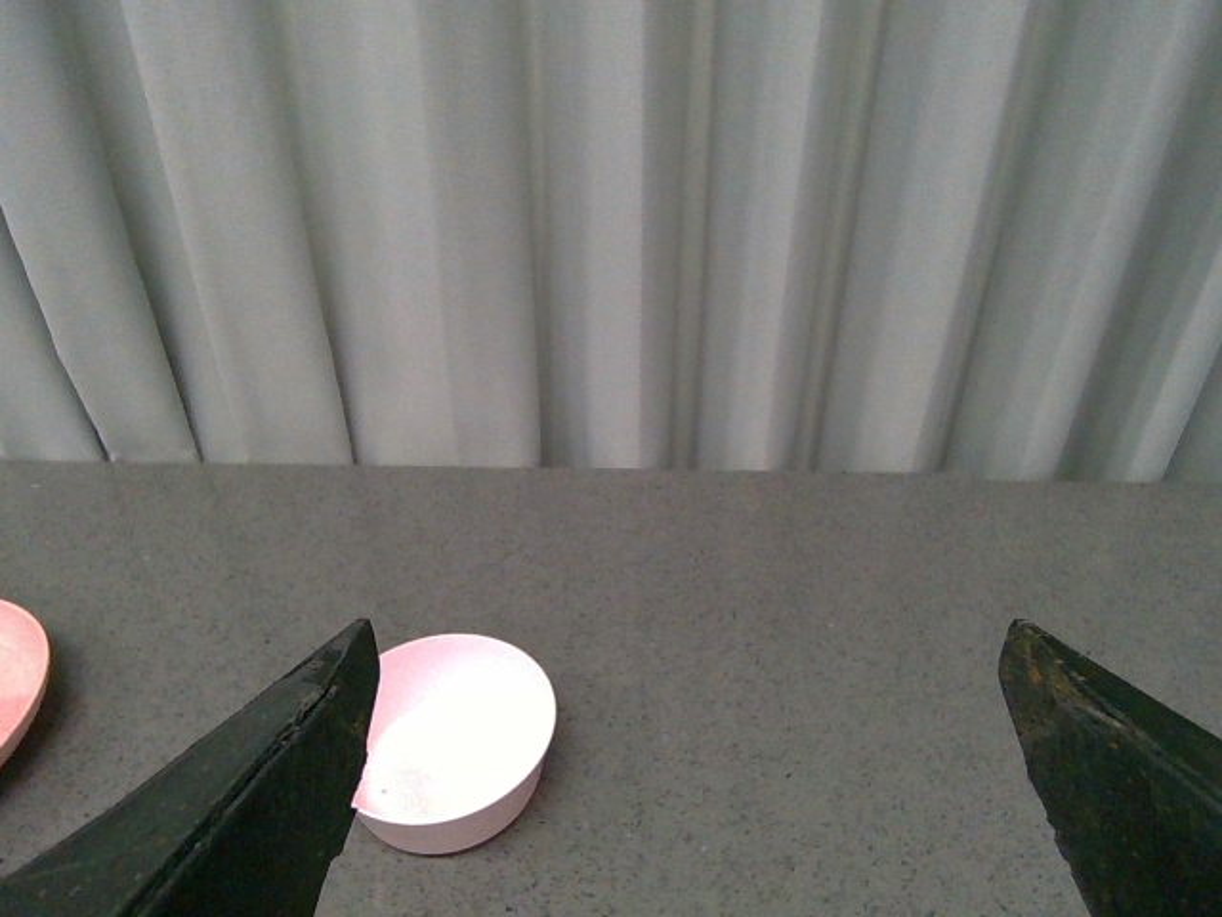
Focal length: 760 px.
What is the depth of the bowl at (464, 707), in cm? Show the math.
Actual span: about 12.0 cm
Opposite edges: (437, 853), (478, 635)
Span in the image = sqrt((478 - 437)^2 + (853 - 635)^2) = 222 px
Distance from the camera = focal length * actual span / span in the image = 760 * 12.0 / 222 = 41.1 cm
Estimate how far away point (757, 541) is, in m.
0.607
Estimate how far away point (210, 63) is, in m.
0.513
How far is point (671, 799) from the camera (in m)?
0.407
